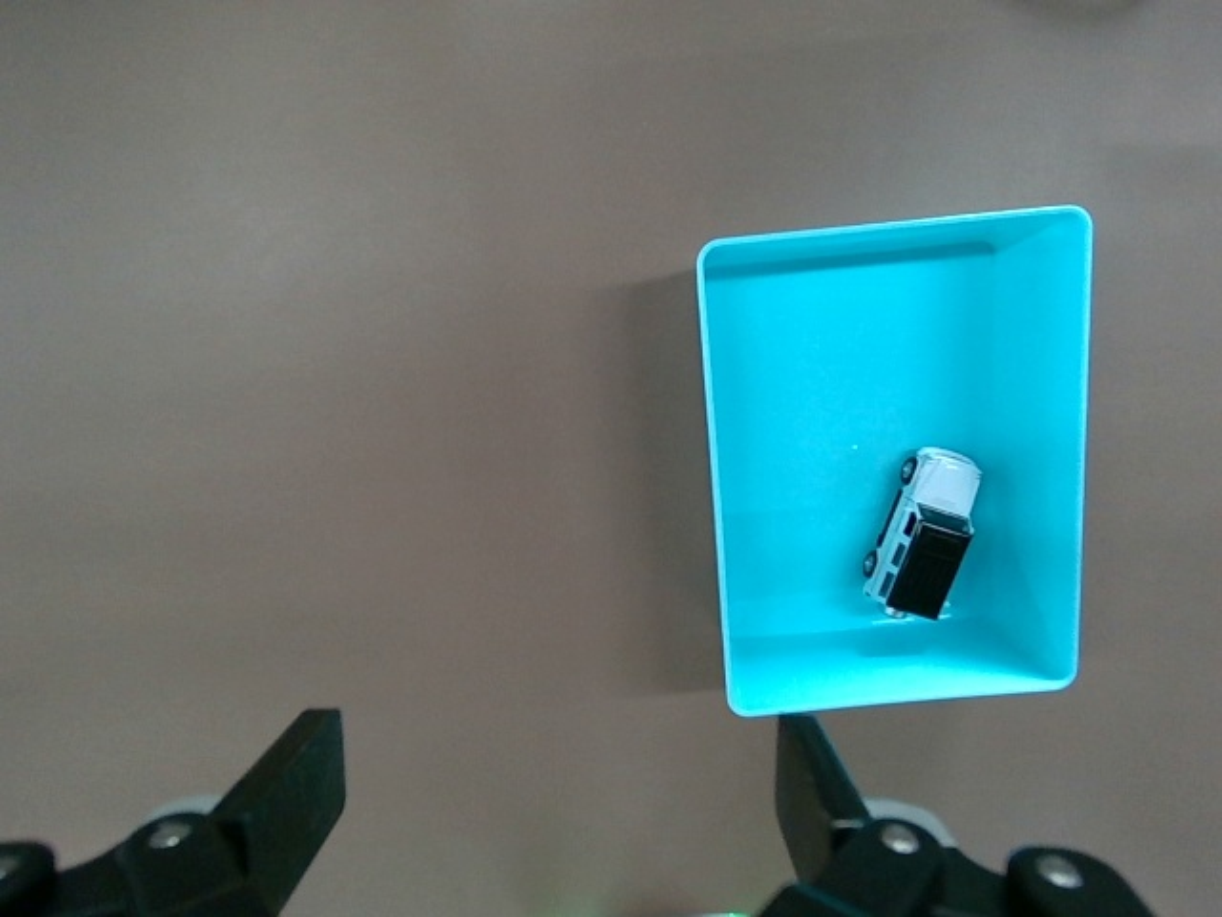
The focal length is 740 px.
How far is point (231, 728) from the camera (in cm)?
62.7
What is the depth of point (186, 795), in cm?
64.1
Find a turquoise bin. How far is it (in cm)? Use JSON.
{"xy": [863, 344], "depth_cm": 55.7}
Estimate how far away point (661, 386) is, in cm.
56.5
